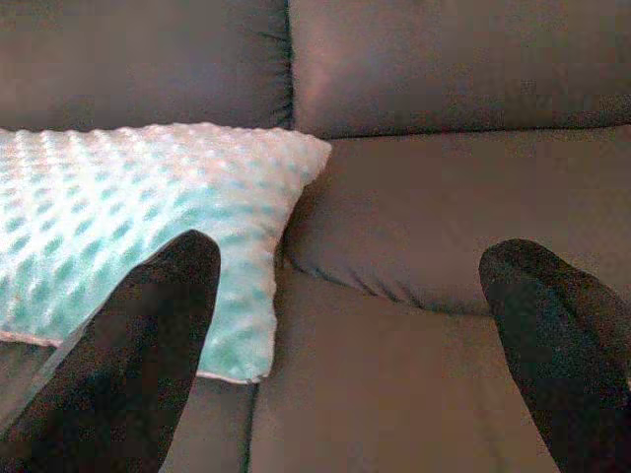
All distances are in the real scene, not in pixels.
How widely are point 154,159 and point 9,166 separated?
11.5 centimetres

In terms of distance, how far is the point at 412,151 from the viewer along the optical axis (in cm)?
51.4

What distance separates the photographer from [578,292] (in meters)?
0.072

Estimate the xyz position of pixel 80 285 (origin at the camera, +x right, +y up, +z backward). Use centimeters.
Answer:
(-14.3, -3.1, -24.1)

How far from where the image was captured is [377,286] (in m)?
0.332

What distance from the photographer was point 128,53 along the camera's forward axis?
541 mm

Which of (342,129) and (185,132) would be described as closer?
(185,132)

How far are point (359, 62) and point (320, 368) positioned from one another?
0.426m

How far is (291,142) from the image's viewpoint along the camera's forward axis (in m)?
0.335

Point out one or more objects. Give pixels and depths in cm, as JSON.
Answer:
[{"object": "pillow", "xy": [119, 217], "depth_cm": 25.3}]

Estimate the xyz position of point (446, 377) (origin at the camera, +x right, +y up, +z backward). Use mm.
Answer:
(81, -89, -248)

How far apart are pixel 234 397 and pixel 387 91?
0.442 metres

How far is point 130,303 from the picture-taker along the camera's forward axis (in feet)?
0.216

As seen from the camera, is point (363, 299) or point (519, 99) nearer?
point (363, 299)

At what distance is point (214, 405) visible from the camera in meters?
0.242

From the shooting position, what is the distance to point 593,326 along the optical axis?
2.55 inches

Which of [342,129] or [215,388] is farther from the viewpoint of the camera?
[342,129]

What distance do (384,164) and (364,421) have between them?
12.80 inches
